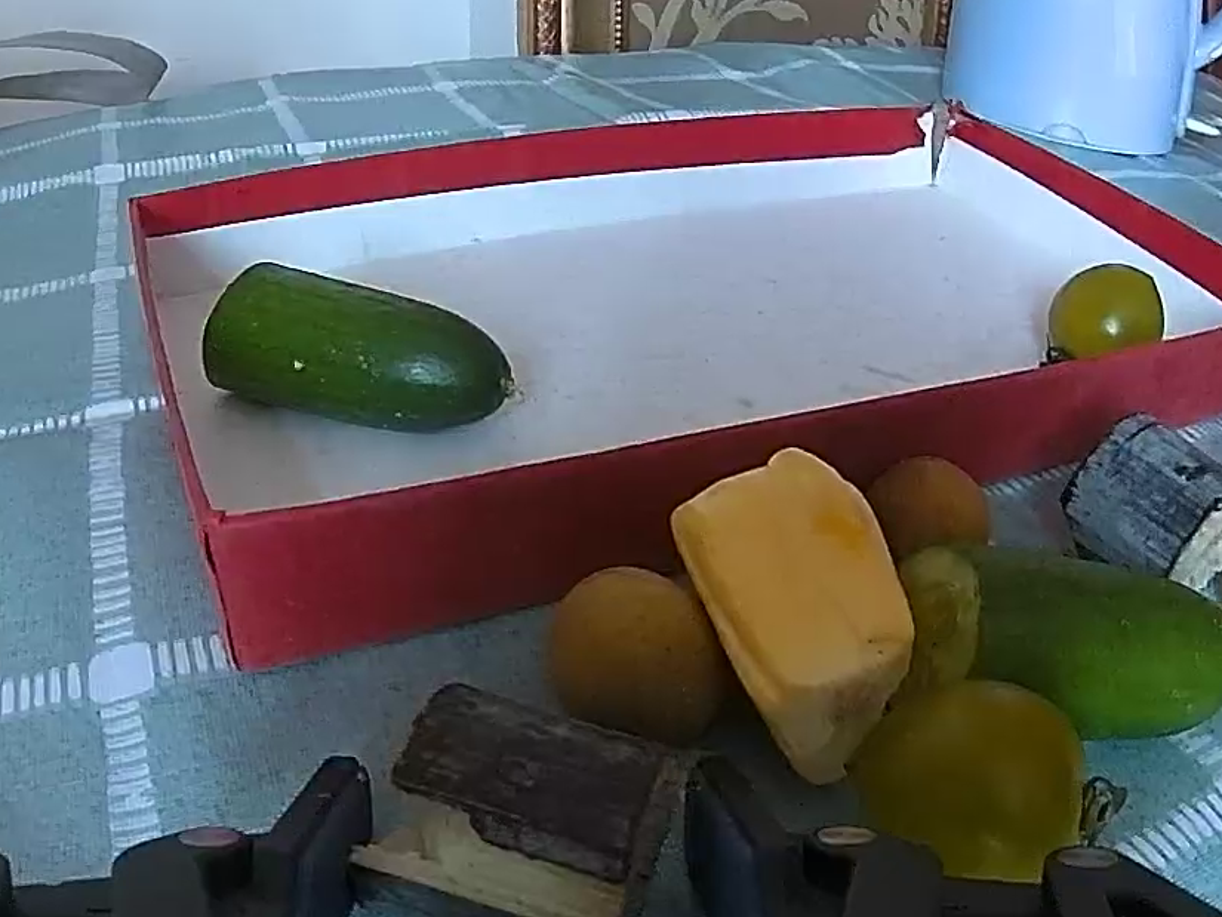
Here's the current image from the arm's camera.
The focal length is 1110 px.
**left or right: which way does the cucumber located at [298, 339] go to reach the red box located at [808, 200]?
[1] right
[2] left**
[1] right

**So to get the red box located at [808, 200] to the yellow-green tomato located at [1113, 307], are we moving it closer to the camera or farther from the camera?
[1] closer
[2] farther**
[1] closer

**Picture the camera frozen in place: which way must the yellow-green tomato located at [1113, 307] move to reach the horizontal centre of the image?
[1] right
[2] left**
[2] left

